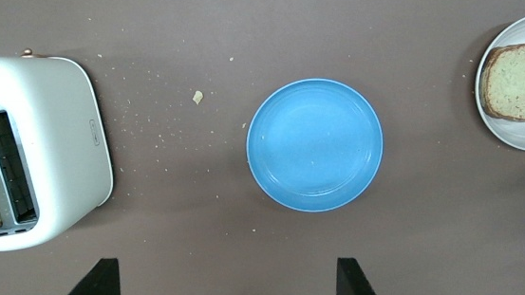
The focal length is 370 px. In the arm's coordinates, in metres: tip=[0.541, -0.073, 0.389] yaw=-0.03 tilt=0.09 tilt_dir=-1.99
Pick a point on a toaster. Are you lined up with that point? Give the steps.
Toaster: pixel (28, 103)
Where the gripper would land: (254, 123)
Gap right in the image ≈ -0.241 m
Gap up in the image ≈ 0.050 m
Image right, in the arm's axes = (cos(yaw), sin(yaw)) = (cos(-0.03), sin(-0.03)) = (1.000, -0.030)
Image up, in the arm's axes = (-sin(yaw), cos(yaw)) = (0.030, 1.000)
Move = gap right · image right + gap up · image up = -0.241 · (1.000, -0.030) + 0.050 · (0.030, 1.000) = (-0.239, 0.057) m
Target = tip + move = (0.541, -0.073) + (-0.239, 0.057) = (0.302, -0.016) m
Length of the move = √((-0.239)² + 0.057²) = 0.246 m
Lined up (within 0.02 m)? 0.246 ≥ 0.02, so no
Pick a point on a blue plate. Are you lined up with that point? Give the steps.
Blue plate: pixel (313, 148)
Where the gripper would land: (254, 123)
Gap right in the image ≈ 0.087 m
Gap up in the image ≈ -0.040 m
Image right, in the arm's axes = (cos(yaw), sin(yaw)) = (cos(-0.03), sin(-0.03)) = (1.000, -0.030)
Image up, in the arm's axes = (-sin(yaw), cos(yaw)) = (0.030, 1.000)
Move = gap right · image right + gap up · image up = 0.087 · (1.000, -0.030) + (-0.040) · (0.030, 1.000) = (0.086, -0.043) m
Target = tip + move = (0.541, -0.073) + (0.086, -0.043) = (0.627, -0.116) m
Length of the move = √(0.086² + (-0.043)²) = 0.096 m
Lined up (within 0.02 m)? 0.096 ≥ 0.02, so no
